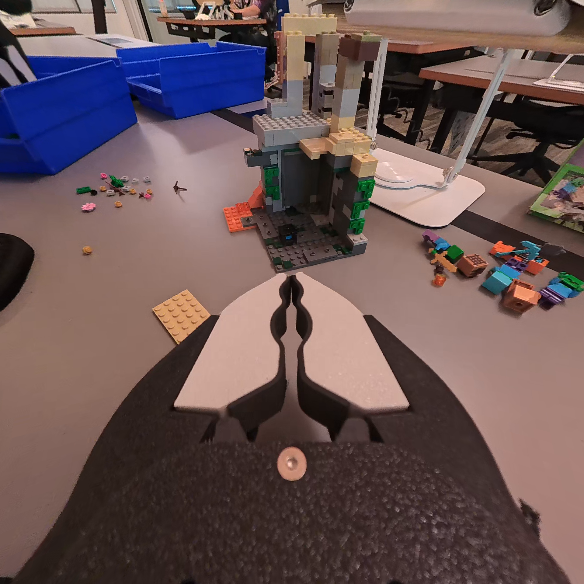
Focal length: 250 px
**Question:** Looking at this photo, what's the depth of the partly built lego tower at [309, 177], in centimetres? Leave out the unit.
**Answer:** 28.1

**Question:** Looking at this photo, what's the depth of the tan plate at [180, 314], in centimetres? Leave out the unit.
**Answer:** 20.2

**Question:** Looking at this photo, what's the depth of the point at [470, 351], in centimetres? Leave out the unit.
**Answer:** 18.5

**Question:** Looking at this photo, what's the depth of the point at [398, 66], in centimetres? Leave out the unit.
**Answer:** 138.3

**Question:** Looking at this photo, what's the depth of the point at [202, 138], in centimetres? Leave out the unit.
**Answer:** 47.7

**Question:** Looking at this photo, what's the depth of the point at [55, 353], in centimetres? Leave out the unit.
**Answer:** 18.2

